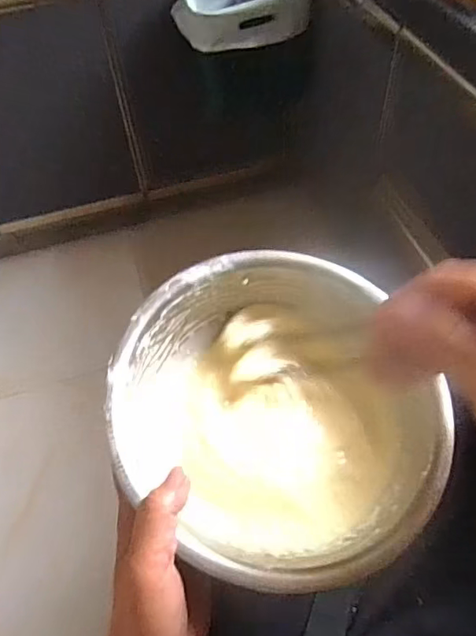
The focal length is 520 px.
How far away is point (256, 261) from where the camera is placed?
384 mm

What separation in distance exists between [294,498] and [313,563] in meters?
0.062

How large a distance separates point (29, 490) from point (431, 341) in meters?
0.998

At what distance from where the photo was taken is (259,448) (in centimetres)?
37.4

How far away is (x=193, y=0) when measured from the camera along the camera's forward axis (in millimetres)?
952

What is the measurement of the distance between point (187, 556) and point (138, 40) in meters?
1.066

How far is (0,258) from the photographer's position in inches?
50.36

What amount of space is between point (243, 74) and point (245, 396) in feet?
2.961

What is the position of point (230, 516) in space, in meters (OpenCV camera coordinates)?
(-0.005, 0.131, 0.346)

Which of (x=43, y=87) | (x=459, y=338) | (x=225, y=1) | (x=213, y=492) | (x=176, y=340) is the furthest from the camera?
(x=43, y=87)

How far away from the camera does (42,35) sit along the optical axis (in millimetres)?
1023

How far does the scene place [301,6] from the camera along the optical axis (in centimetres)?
92.6

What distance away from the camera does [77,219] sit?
4.196 ft

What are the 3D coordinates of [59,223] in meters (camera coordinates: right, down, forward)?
(-0.449, -0.237, 1.275)

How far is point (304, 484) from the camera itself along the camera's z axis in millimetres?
361

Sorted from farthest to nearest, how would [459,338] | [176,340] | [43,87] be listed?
[43,87] → [176,340] → [459,338]

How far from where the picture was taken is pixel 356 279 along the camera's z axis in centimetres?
37.7

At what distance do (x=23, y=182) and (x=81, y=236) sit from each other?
0.617 feet

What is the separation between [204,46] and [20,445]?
887mm

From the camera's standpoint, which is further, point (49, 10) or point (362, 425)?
point (49, 10)

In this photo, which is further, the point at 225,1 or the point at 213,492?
the point at 225,1

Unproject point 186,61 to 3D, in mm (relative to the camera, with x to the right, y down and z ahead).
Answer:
(-111, -557, 1099)

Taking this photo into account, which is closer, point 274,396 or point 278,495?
point 278,495
